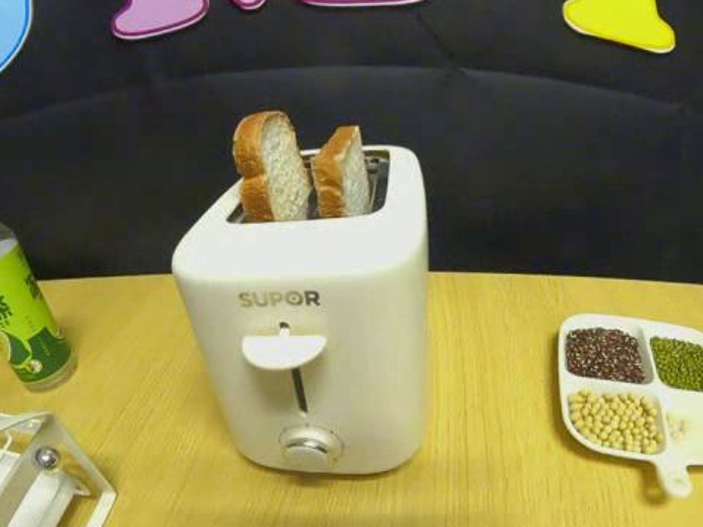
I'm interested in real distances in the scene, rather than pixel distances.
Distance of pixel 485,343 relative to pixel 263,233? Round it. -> Approx. 23 cm
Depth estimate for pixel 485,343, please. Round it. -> Approx. 38 cm
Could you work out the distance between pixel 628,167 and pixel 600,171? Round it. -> Approx. 4 cm
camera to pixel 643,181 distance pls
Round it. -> Approx. 54 cm
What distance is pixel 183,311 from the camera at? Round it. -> Approx. 46 cm
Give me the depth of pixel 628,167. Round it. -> Approx. 53 cm
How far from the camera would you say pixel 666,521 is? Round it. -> Approx. 20 cm
